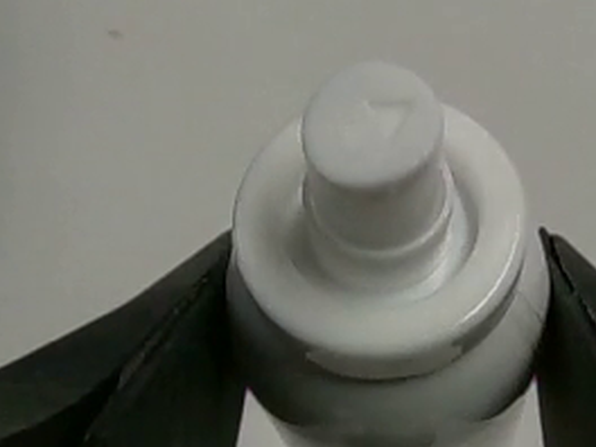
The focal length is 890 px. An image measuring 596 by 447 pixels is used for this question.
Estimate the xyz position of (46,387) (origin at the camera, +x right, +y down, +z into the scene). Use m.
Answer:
(-0.023, 0.015, 0.088)

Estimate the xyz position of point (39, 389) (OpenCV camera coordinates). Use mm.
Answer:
(-23, 15, 87)

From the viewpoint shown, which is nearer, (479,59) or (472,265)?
(472,265)

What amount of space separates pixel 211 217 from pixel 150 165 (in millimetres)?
51

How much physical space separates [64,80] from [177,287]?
0.489 metres

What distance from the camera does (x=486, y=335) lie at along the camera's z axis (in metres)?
0.109

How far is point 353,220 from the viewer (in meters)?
0.095

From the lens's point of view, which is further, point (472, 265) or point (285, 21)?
point (285, 21)

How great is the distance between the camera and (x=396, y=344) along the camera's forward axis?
104 mm

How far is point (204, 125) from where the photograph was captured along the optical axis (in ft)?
1.872

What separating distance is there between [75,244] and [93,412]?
0.457m

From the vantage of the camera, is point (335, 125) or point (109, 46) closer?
point (335, 125)

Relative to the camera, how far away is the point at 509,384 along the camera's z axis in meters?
0.116

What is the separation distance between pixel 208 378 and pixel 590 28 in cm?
58.6

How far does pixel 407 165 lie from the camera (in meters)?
0.090

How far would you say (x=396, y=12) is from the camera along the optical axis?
62.5 cm

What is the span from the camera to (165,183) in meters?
0.550

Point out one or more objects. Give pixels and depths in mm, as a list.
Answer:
- small white bottle [384,276]: 104 mm
